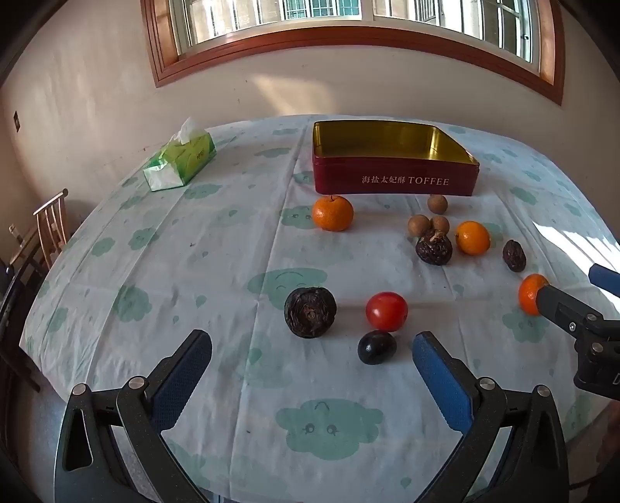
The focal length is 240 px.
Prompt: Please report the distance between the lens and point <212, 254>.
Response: ~9.5 inches

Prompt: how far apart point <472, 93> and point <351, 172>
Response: ~26.8 inches

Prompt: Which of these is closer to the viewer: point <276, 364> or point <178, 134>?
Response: point <276, 364>

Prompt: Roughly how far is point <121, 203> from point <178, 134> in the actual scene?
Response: ~7.6 inches

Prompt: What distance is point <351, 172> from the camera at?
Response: ~10.5 inches

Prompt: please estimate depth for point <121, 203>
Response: ~14.7 inches

